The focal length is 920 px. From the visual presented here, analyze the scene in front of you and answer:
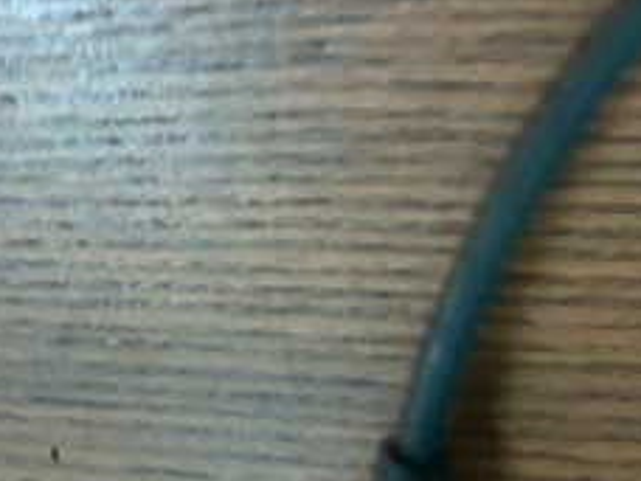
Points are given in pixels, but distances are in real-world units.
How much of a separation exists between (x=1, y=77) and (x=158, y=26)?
0.059 ft

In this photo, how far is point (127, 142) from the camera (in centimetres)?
9.0

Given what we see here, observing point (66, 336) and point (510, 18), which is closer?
point (510, 18)

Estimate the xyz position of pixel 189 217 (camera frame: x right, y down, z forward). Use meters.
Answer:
(-0.012, -0.002, 0.090)

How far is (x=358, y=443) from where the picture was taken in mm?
90

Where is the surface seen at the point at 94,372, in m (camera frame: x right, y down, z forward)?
(-0.024, 0.014, 0.098)

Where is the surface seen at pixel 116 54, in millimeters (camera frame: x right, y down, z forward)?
(-19, -17, 88)

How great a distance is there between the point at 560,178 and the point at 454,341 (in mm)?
17

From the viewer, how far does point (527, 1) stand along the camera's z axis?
0.075 metres

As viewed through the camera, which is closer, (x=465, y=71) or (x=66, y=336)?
(x=465, y=71)

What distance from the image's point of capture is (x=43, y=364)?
0.100 m

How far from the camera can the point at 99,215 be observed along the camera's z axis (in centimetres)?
9.3

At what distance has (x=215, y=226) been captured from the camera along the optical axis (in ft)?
0.293

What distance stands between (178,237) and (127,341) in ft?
0.044

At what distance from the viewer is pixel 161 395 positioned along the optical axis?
0.096 m

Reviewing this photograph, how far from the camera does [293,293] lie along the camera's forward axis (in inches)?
3.47

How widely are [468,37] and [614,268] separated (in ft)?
0.076

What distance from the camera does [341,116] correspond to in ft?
0.270

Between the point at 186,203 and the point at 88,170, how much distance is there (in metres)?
0.011

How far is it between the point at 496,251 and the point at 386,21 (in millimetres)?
22
